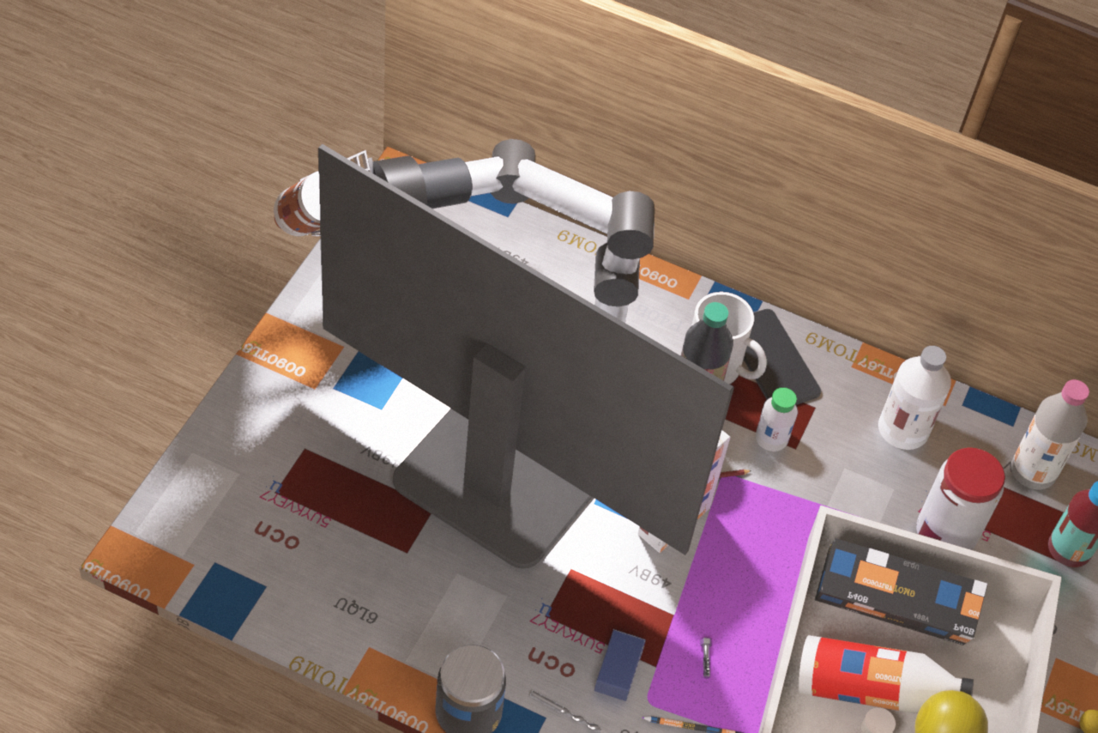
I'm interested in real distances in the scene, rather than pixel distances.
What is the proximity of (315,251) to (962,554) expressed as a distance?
37.55 inches

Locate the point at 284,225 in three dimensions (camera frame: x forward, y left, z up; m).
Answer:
(2.279, 0.322, 0.171)

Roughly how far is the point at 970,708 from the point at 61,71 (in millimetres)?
2618

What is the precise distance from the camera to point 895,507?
239.8 cm

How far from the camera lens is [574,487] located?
93.11 inches

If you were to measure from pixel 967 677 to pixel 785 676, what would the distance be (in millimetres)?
222

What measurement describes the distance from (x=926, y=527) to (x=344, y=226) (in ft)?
2.668

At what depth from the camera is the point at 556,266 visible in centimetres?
258.6

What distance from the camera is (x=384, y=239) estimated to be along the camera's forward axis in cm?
213.2

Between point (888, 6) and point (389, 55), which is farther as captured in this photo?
point (888, 6)

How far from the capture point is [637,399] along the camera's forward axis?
2045mm

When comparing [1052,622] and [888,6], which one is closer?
[1052,622]

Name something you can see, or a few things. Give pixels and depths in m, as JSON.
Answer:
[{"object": "phone", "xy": [779, 360], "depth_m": 2.511}]

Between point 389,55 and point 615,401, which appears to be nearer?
point 615,401

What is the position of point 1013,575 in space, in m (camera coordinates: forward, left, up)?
(2.278, -0.564, -0.254)

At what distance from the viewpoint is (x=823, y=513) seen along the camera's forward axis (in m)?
2.293

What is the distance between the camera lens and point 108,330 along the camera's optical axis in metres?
3.595

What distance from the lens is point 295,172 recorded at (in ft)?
12.688
